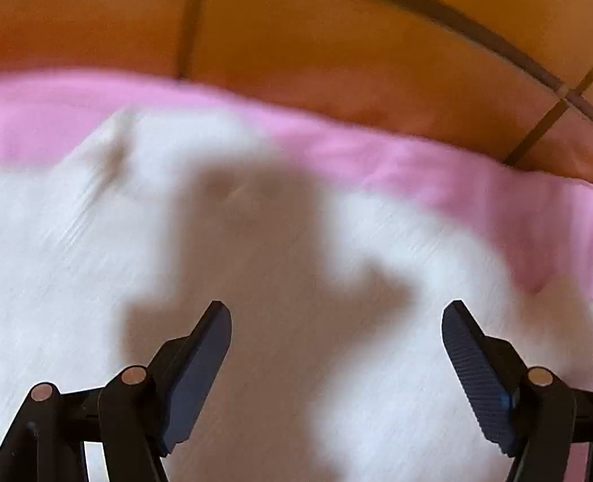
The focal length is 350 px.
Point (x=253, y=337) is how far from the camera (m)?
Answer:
0.193 meters or so.
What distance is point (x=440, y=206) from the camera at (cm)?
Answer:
30.2 centimeters, roughly.
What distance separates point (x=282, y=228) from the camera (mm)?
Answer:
That's 239 millimeters.
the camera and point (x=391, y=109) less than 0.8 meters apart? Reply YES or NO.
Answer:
YES
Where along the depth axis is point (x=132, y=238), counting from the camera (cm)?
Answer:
I'd estimate 19.7 centimeters.
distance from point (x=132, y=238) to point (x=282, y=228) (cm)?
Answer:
Around 10.0 centimeters.
